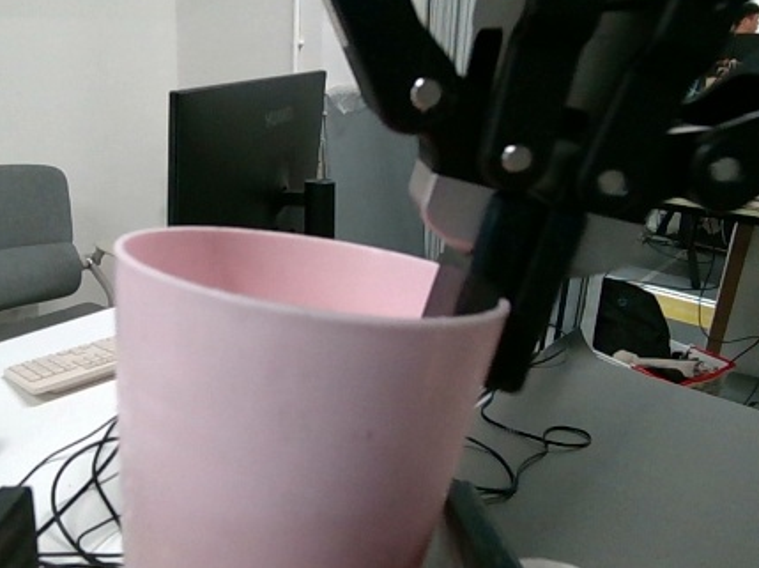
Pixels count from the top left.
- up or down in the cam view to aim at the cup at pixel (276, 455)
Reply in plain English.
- In the wrist camera image, pointing straight at the cup at pixel (276, 455) requires the gripper to move up.
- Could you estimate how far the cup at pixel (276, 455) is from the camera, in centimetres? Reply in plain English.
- The cup at pixel (276, 455) has a depth from the camera of 10.5 cm.
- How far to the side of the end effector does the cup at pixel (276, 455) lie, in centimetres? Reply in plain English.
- The horizontal offset in the image from the tool tip to the cup at pixel (276, 455) is 1.0 cm right.
